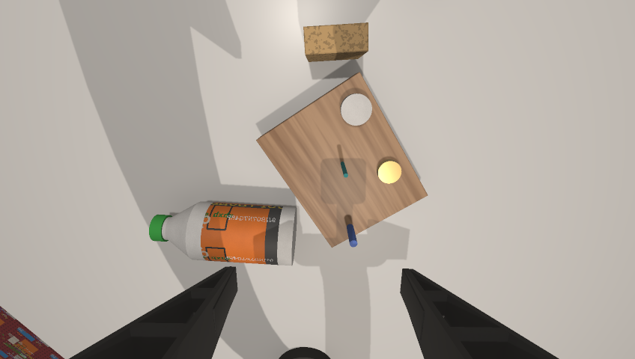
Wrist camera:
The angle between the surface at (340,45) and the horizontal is 0°.
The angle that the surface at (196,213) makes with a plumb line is 28°.
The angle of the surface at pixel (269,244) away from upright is 79°.
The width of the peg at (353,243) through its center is 0.8 centimetres.
